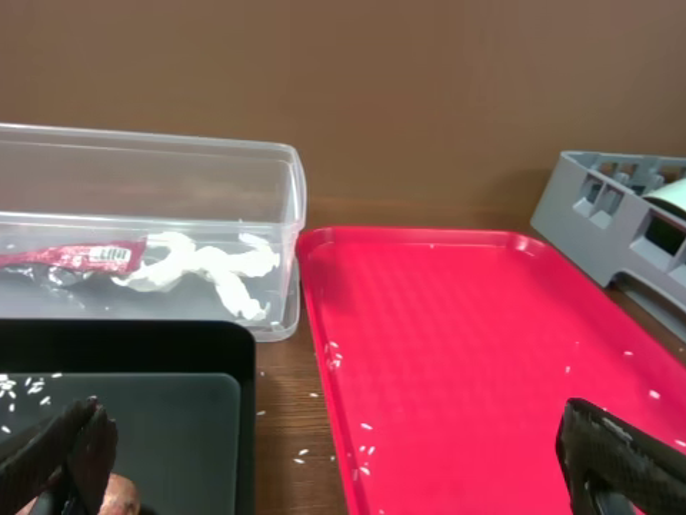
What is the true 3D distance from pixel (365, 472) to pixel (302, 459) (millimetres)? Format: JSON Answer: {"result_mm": 39}
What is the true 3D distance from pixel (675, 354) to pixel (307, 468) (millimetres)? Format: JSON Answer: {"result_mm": 353}
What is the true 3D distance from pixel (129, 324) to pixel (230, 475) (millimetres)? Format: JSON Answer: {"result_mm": 121}
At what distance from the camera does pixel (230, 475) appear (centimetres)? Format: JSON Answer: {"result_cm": 26.3}
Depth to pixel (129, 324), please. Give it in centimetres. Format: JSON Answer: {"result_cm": 30.7}
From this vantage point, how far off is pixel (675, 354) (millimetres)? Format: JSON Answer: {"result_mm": 418}
